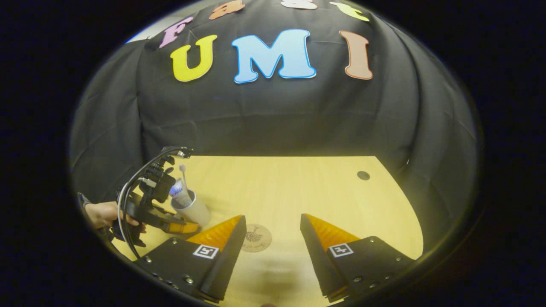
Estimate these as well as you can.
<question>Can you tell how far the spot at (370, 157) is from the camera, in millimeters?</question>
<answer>I'd estimate 547mm.</answer>
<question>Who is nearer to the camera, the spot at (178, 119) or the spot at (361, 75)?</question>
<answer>The spot at (361, 75) is nearer the lens.</answer>
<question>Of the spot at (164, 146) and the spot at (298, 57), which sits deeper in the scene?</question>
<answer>The spot at (164, 146) lies farther out.</answer>
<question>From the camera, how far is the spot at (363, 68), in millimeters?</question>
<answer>Somewhere near 382mm.</answer>
